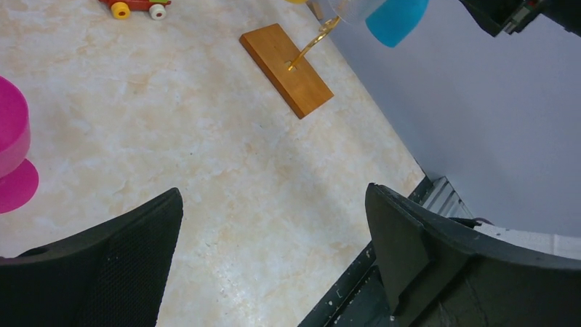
- Distance between end-effector fingertips and the pink goblet near (14, 188)? Answer in cm.
- 37.2 cm
